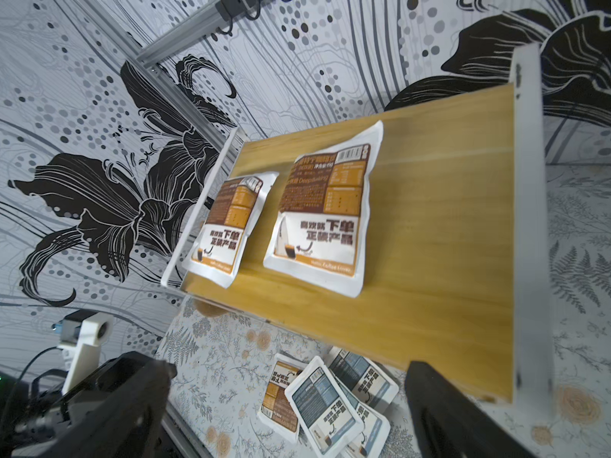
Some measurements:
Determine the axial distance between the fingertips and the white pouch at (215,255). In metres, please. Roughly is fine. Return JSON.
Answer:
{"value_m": 0.15}
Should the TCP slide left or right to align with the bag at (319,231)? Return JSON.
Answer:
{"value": "right"}
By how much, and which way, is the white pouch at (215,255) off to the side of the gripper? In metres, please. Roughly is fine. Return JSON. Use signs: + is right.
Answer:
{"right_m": -0.07}
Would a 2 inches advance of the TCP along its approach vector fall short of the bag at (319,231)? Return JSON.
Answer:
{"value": true}
